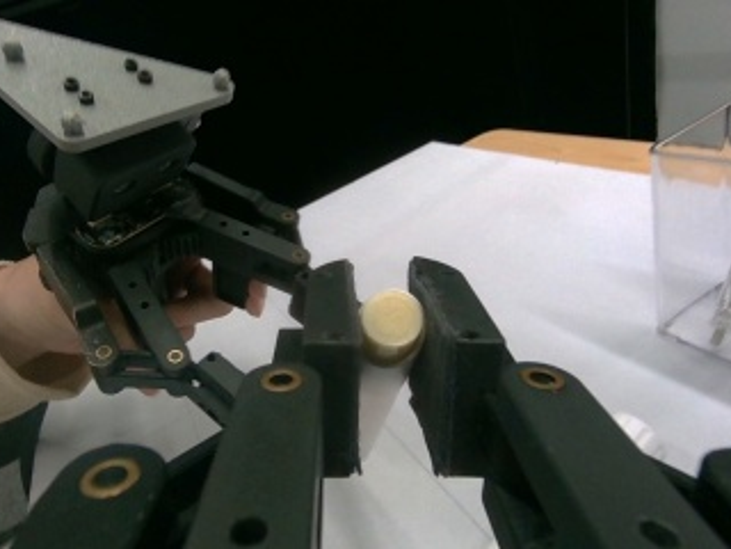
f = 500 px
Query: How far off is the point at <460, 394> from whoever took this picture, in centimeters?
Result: 7.8
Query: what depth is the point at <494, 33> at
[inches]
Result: 52.3
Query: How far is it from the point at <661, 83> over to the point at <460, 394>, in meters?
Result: 1.918
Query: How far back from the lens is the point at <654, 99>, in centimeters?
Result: 167.5
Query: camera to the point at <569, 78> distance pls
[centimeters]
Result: 129.9
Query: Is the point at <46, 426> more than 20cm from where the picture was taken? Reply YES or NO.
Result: YES
